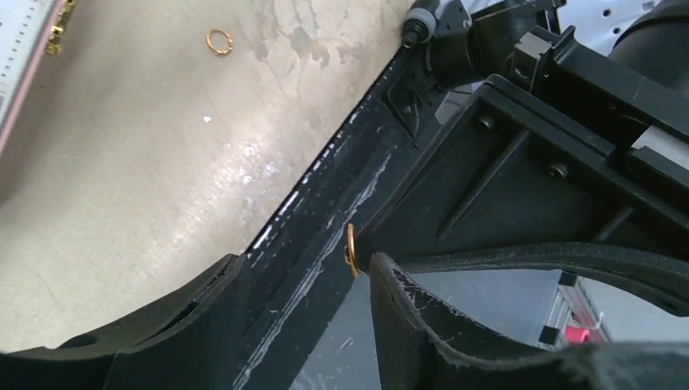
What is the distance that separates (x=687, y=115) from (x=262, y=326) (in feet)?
1.031

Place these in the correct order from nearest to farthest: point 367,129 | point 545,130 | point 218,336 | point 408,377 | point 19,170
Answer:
1. point 408,377
2. point 218,336
3. point 545,130
4. point 19,170
5. point 367,129

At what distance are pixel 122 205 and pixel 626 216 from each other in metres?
0.286

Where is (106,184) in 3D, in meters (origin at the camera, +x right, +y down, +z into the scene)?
(-0.163, -0.007, 0.274)

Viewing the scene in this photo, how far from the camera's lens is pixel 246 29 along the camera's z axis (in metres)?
0.344

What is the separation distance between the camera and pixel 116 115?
0.913ft

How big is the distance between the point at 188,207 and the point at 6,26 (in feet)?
0.531

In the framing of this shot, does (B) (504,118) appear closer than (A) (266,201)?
Yes

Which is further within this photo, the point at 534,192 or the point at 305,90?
the point at 305,90

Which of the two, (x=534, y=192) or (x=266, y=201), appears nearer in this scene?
(x=534, y=192)

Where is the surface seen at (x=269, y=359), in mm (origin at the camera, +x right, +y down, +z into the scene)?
(-65, 141, 351)

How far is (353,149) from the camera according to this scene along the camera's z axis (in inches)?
16.58

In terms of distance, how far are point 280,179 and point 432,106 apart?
22.5cm

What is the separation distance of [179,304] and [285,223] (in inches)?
10.84

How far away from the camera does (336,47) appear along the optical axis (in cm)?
41.1

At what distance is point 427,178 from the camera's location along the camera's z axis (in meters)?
0.158

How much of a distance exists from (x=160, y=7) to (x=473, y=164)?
0.266 metres

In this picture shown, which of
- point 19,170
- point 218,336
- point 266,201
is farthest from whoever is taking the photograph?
point 266,201

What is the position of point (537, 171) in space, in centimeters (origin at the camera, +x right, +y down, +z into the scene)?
(6.7, -0.8, 14.5)

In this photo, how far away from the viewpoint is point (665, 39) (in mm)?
137

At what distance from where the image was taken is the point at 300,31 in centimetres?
38.2

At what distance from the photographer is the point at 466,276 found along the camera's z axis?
0.548 m

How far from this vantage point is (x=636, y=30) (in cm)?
15.2
